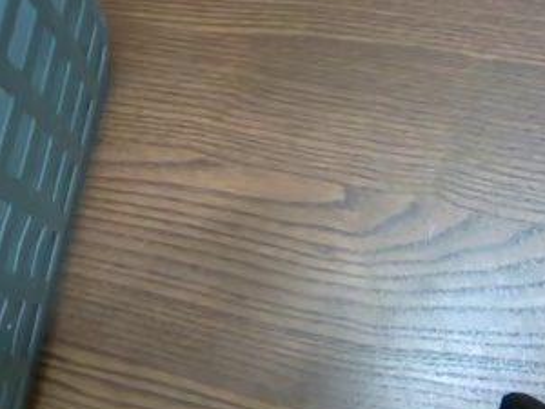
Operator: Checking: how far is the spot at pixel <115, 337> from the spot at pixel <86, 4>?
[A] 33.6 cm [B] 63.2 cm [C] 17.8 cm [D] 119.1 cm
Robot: [C] 17.8 cm
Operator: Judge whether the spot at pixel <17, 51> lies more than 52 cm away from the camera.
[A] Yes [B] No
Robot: [B] No
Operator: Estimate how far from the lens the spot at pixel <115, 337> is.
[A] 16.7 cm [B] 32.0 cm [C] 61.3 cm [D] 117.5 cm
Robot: [B] 32.0 cm
